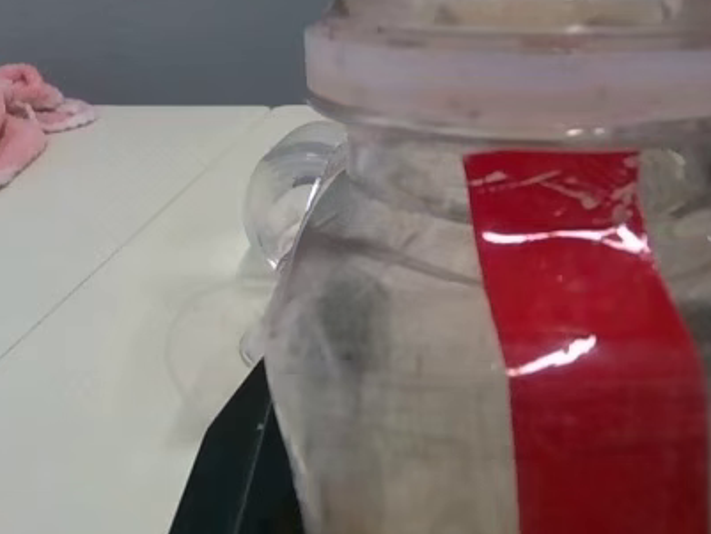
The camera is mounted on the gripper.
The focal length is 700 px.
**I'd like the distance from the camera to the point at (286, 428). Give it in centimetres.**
I'd estimate 6.5 centimetres.

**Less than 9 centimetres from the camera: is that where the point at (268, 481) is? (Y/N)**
Y

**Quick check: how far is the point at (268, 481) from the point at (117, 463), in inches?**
The distance is about 9.1 inches.

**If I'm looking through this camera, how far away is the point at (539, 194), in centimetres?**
Its depth is about 5.9 centimetres.

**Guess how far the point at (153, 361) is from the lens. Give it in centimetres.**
Maybe 32.8 centimetres.

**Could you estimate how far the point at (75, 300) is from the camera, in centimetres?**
Depth: 38.2 centimetres.

